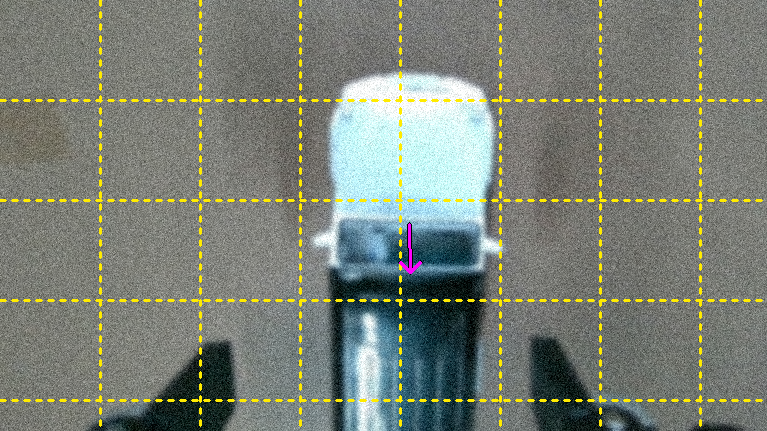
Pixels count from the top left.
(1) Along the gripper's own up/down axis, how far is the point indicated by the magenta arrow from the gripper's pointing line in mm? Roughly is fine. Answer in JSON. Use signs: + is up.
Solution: {"up_mm": 34}
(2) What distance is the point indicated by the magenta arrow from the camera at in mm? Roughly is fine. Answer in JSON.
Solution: {"result_mm": 139}
